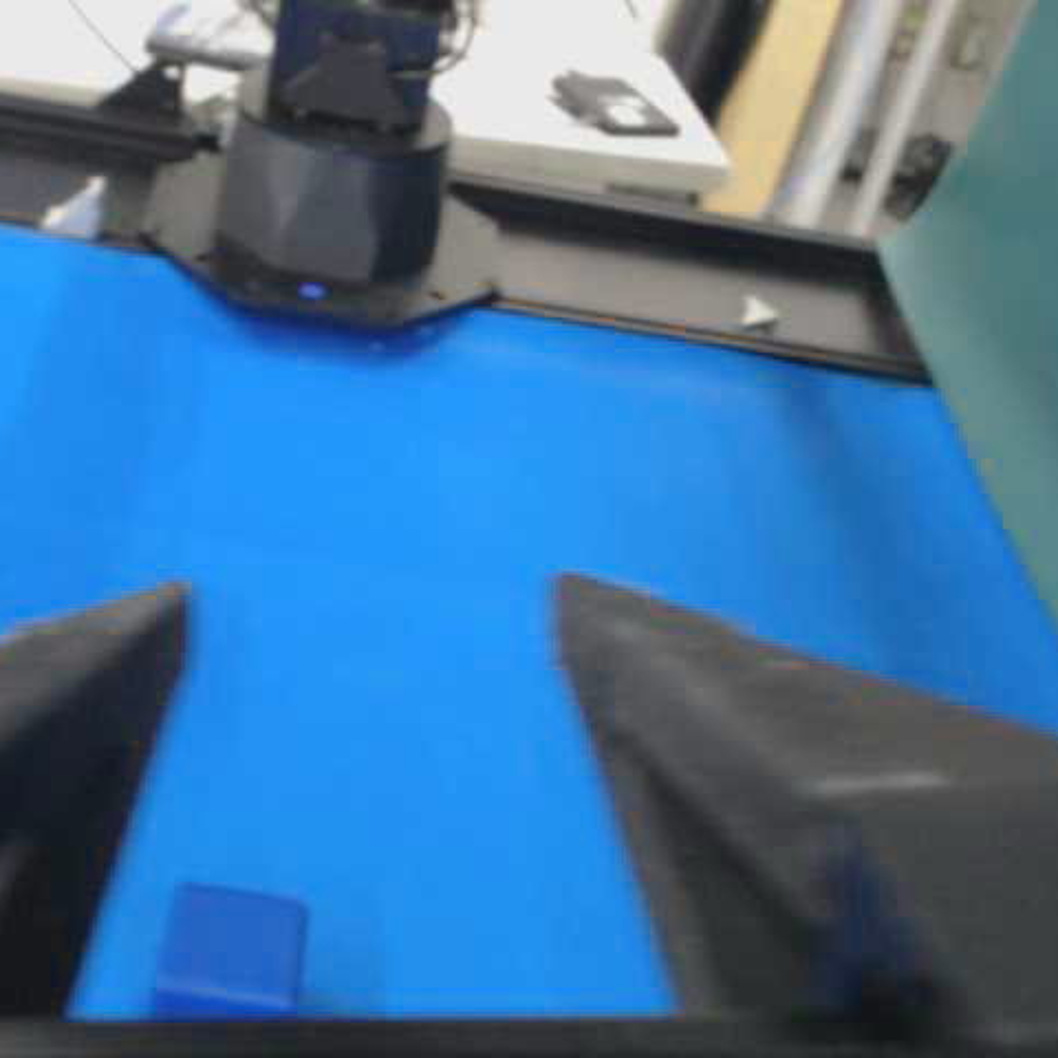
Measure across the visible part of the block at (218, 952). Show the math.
Physical size ≈ 3.9 cm
Edges: (160, 949), (306, 959)
Size in pixels = √((306 - 160)² + (959 - 949)²) = 146 px
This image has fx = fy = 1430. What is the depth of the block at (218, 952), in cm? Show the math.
Depth = focal length · physical size / size in pixels = 1430 · 3.9 / 146 = 38.2 cm
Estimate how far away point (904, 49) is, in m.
2.485
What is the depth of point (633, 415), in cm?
74.0
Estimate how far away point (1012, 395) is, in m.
0.741
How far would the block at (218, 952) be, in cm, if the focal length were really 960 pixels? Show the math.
Depth = focal length · physical size / size in pixels = 960 · 3.9 / 146 = 25.6 cm
